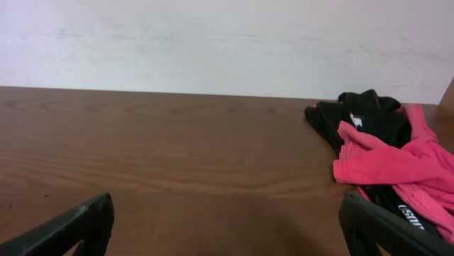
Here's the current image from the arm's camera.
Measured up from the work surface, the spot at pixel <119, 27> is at 15.7 centimeters.
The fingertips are 16.5 centimeters off the work surface.
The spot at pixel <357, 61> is 10.1 centimeters above the work surface.
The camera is 24.4 centimeters above the work surface.
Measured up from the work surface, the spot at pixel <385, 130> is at 3.5 centimeters.
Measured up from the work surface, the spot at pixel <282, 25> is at 17.4 centimeters.
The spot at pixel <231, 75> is 5.3 centimeters above the work surface.
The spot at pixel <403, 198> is 3.3 centimeters above the work surface.
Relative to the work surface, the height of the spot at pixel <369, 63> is 9.8 centimeters.
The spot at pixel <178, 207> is 0.0 centimeters above the work surface.
